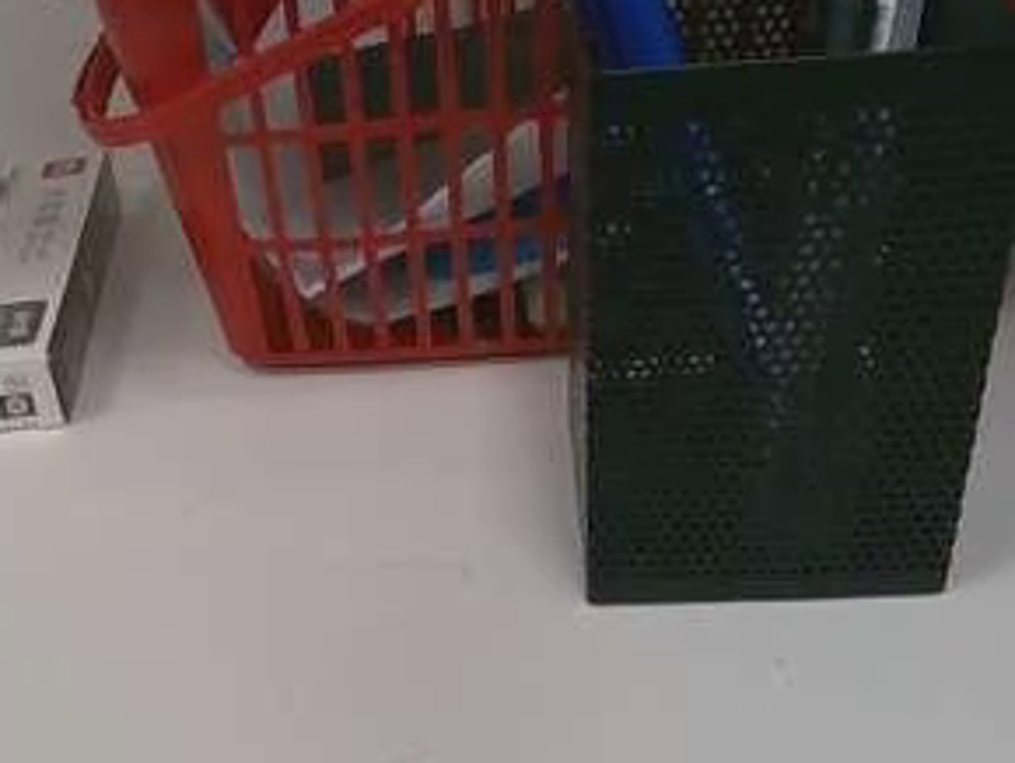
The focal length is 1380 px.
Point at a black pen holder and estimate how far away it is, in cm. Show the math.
Position in the image: (796, 222)
Endpoints: (572, 274), (1002, 274)
Size in the image = 1002 − 572 = 430 px
True size ≈ 7.3 cm
Distance from the camera = focal length × true size ÷ size in the image = 1380 × 7.3 ÷ 430 = 23.4 cm
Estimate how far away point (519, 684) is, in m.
0.266
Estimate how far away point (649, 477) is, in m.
0.263
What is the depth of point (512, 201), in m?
0.334
